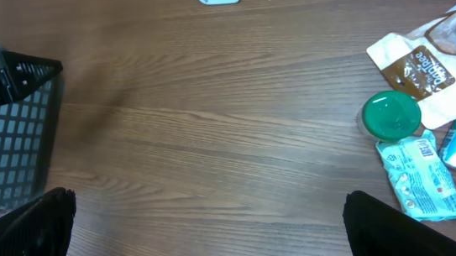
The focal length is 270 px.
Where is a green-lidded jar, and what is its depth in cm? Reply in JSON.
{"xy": [390, 112], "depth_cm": 35.5}
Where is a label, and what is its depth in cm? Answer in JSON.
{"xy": [417, 75], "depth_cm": 40.4}
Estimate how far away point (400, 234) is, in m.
0.070
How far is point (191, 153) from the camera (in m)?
0.545
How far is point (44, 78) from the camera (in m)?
0.398
